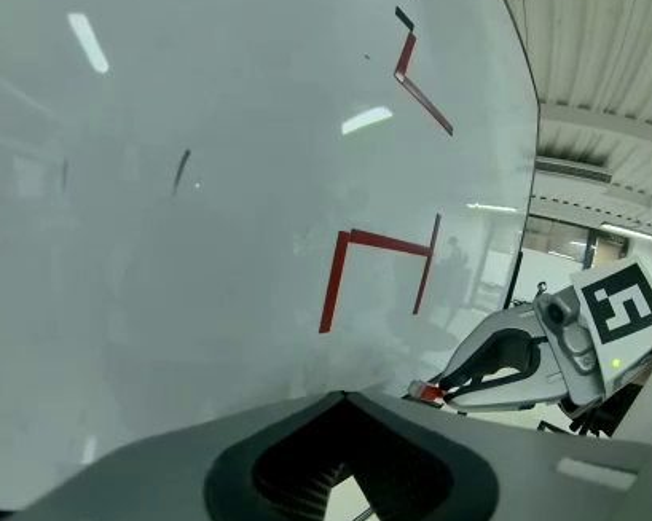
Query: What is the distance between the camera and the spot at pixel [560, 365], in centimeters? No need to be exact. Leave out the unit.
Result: 13
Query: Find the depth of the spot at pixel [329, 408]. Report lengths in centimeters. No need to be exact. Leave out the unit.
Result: 9
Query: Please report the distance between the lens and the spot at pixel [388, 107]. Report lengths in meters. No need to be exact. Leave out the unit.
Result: 0.18
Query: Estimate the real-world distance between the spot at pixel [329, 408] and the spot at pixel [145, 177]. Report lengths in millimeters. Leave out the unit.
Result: 130
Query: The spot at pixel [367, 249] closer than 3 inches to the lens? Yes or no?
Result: no
